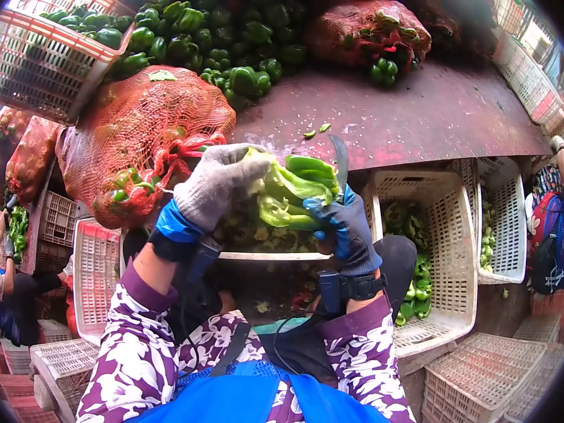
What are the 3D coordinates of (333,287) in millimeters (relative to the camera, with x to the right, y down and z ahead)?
(76, 111, 301)

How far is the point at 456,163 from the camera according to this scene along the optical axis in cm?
66.4

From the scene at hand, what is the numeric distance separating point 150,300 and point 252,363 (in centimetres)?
20.9

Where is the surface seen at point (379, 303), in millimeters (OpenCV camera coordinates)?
(145, 136, 277)

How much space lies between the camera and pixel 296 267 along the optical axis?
31.22 inches

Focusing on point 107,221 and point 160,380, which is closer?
point 160,380

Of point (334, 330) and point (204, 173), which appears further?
point (334, 330)

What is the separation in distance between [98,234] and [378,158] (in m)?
1.11

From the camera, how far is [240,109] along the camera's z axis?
1.776 ft

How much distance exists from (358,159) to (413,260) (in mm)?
267

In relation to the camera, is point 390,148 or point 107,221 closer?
point 107,221

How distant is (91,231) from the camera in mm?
665

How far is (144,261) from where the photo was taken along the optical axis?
0.807 ft

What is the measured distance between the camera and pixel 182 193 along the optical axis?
0.25m

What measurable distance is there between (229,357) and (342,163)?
0.40 m

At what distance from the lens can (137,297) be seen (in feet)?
0.77

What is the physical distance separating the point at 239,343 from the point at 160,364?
191 millimetres

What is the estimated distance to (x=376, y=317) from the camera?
27.2 centimetres

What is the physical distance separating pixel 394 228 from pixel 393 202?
10.0 centimetres

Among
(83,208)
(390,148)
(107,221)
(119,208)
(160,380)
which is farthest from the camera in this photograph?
(83,208)

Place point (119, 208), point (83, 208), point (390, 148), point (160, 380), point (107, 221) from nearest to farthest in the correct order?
point (160, 380)
point (119, 208)
point (107, 221)
point (390, 148)
point (83, 208)

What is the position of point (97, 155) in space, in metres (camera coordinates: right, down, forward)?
(-0.368, -0.111, 0.305)

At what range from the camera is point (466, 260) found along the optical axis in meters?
0.48
